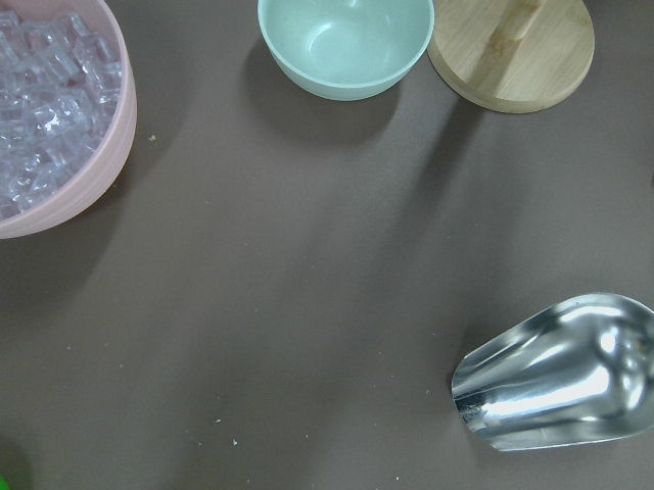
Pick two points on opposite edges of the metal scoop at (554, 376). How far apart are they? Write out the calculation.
Physical size ≈ 9.5 cm
Edges: (547, 309), (563, 447)
Size in pixels = √((563 - 547)² + (447 - 309)²) = 139 px
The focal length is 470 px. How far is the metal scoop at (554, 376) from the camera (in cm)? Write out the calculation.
Depth = focal length · physical size / size in pixels = 470 · 9.5 / 139 = 32.1 cm
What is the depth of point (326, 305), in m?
0.363
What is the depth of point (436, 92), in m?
0.409
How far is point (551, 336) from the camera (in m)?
0.341
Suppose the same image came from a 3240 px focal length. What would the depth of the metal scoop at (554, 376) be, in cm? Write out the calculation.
Depth = focal length · physical size / size in pixels = 3240 · 9.5 / 139 = 221.4 cm
